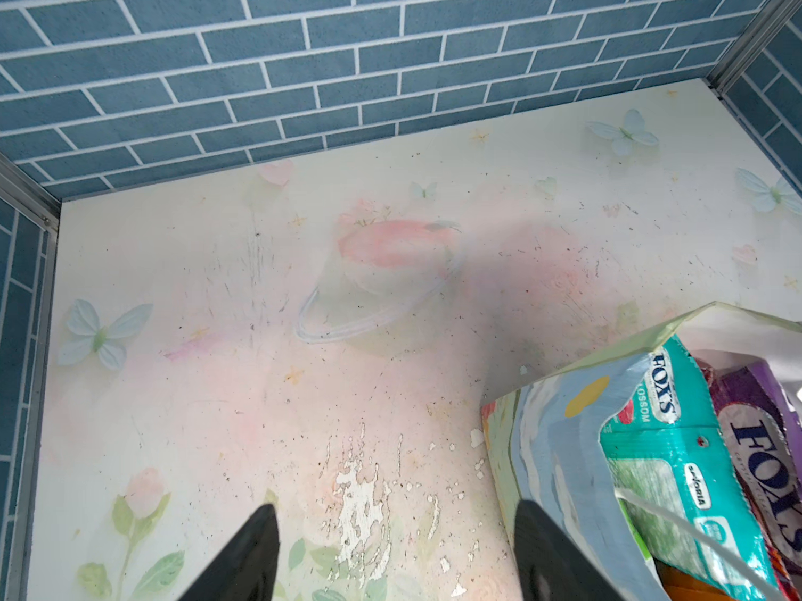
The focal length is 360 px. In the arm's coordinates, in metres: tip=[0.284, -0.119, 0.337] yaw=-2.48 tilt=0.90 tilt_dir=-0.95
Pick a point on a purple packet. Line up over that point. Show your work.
Purple packet: pixel (779, 466)
Spot straight below the gripper: (382, 488)
Offset right in the picture ≈ 0.245 m
Offset up in the picture ≈ 0.012 m
Picture right, in the arm's axes = (cos(yaw), sin(yaw)) = (cos(-2.48), sin(-2.48)) = (-0.789, -0.614)
Picture up, in the arm's axes = (-sin(yaw), cos(yaw)) = (0.614, -0.789)
Move = offset right × picture right + offset up × picture up = 0.245 × (-0.789, -0.614) + 0.012 × (0.614, -0.789) = (-0.186, -0.160) m
Target = tip + move = (0.284, -0.119) + (-0.186, -0.160) = (0.098, -0.279) m
Distance to move = √((-0.186)² + (-0.160)²) = 0.245 m
Lined up to begin with (within 0.02 m)? 0.245 ≥ 0.02, so no
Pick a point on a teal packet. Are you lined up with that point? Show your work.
Teal packet: pixel (669, 460)
Spot straight below the gripper: (382, 488)
Offset right in the picture ≈ 0.161 m
Offset up in the picture ≈ 0.015 m
Picture right, in the arm's axes = (cos(yaw), sin(yaw)) = (cos(-2.48), sin(-2.48)) = (-0.789, -0.614)
Picture up, in the arm's axes = (-sin(yaw), cos(yaw)) = (0.614, -0.789)
Move = offset right × picture right + offset up × picture up = 0.161 × (-0.789, -0.614) + 0.015 × (0.614, -0.789) = (-0.118, -0.111) m
Target = tip + move = (0.284, -0.119) + (-0.118, -0.111) = (0.166, -0.230) m
Distance to move = √((-0.118)² + (-0.111)²) = 0.162 m
Lined up (within 0.02 m)? 0.162 ≥ 0.02, so no
